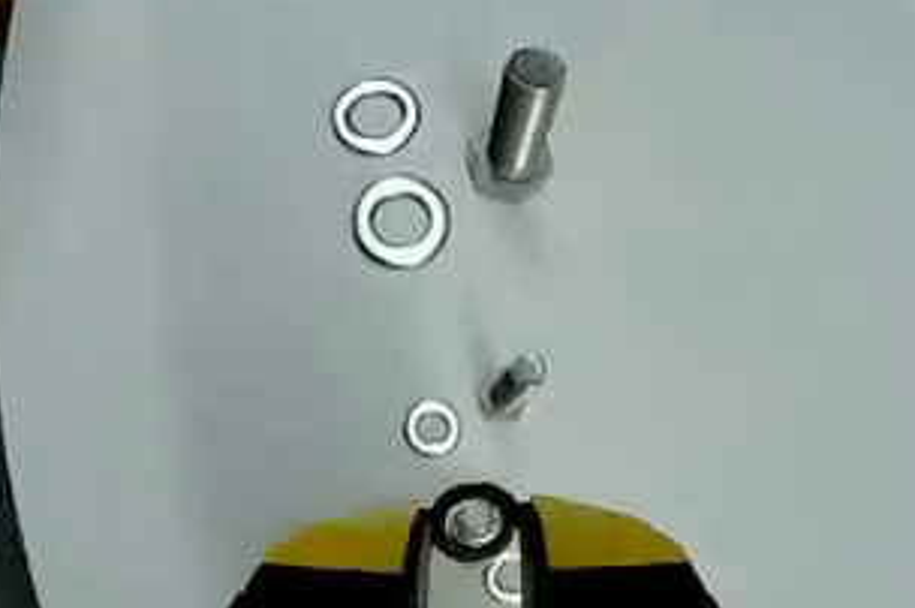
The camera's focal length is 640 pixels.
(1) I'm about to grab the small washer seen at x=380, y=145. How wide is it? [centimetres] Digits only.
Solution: 3.5
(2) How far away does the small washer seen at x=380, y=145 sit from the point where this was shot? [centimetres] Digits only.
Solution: 25.3
